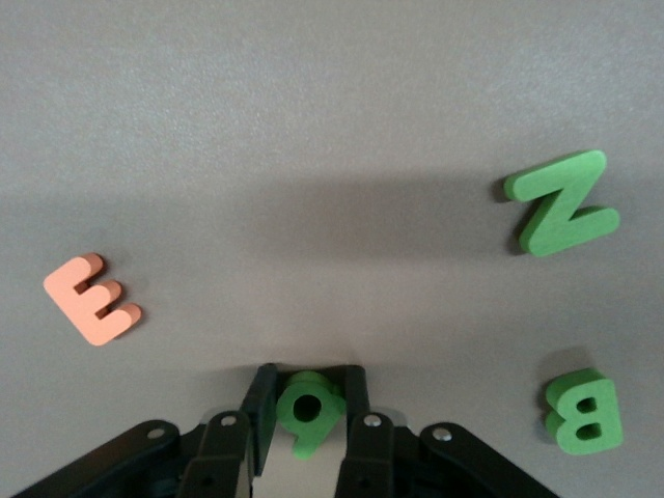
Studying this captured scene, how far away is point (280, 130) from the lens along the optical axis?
0.138m

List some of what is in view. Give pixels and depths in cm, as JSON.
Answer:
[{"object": "small green letter", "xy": [308, 408], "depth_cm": 16.1}]

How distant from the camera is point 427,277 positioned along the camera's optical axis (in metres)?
0.149

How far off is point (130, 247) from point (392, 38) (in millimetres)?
118

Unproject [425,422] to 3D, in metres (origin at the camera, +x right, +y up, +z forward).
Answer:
(0.037, -0.069, 0.163)

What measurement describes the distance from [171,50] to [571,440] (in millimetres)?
204

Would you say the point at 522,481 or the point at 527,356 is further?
the point at 527,356

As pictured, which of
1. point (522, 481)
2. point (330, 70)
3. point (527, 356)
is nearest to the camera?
point (522, 481)

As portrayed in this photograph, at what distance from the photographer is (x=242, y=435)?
0.111 meters

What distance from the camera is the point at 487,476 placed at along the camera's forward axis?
0.093 meters

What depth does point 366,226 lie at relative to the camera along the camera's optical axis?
0.145 m

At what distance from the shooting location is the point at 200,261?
0.149 m

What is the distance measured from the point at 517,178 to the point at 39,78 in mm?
165

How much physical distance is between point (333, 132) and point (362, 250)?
43 millimetres

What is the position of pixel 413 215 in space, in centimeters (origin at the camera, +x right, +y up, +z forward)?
(2.8, 1.4, 14.4)

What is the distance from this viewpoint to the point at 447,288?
0.150 metres

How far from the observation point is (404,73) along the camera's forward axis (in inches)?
5.26

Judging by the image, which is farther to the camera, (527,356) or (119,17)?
(527,356)
